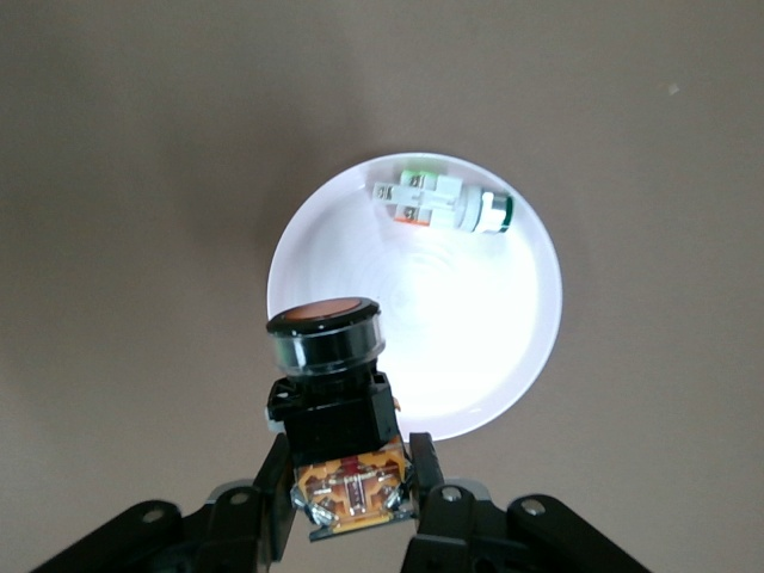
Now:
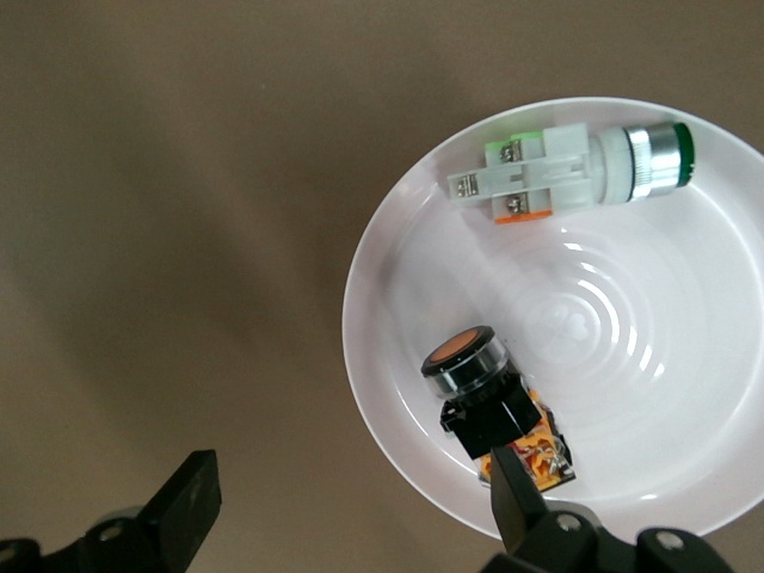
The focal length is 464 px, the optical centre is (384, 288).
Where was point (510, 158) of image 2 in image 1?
[415, 184]
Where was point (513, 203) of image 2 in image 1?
[409, 212]
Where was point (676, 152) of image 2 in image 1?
[503, 212]
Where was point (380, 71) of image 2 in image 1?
[348, 92]
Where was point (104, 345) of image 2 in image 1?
[51, 220]
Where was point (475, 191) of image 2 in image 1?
[389, 197]
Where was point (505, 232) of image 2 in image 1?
[398, 227]
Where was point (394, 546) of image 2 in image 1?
[261, 424]
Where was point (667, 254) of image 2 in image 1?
[486, 270]
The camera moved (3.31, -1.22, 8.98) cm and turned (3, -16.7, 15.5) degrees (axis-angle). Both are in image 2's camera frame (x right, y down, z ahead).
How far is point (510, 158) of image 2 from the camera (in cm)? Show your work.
In image 1: (415, 184)
Lens distortion: small
With the camera's turn undone = (415, 184) rotated by (-3, 16.7, -15.5) degrees = (527, 181)
Parallax in y = 181 - 158 = 23 px
Pixels from centre = 181 - 288 = -107 px
Depth = (focal length * move down - pixels from centre * move ahead) / parallax = (464 * (-1.22) - (-107) * 8.98) / 23 = (-566.08 - (-960.86)) / 23 = 394.78 / 23 = 17.2 cm
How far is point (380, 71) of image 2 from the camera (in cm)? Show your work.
In image 1: (348, 92)
Lens distortion: small
With the camera's turn undone = (348, 92) rotated by (-3, 16.7, -15.5) degrees = (435, 117)
Parallax in x = 435 - 380 = 55 px
Pixels from centre = 435 - 384 = 51 px
Depth = (focal length * move right - pixels from centre * move ahead) / parallax = (464 * 3.31 - 51 * 8.98) / 55 = (1535.84 - 457.98) / 55 = 1077.86 / 55 = 19.6 cm
